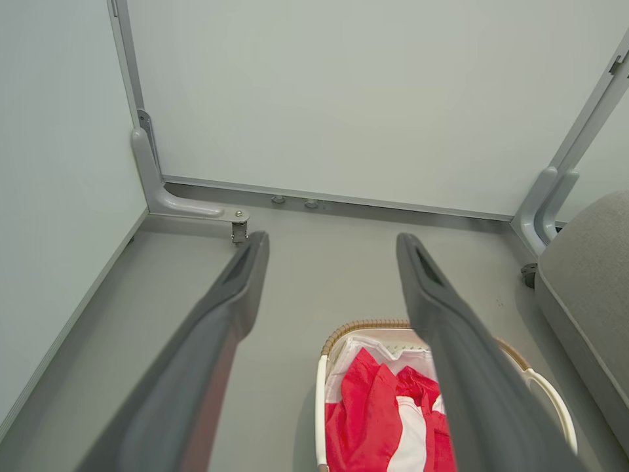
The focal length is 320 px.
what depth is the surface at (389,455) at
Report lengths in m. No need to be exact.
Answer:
0.36
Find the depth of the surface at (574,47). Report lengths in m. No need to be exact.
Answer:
0.63
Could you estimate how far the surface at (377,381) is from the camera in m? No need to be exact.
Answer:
0.42
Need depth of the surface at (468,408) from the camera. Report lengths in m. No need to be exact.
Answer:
0.06
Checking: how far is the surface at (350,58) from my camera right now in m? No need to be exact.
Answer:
0.65
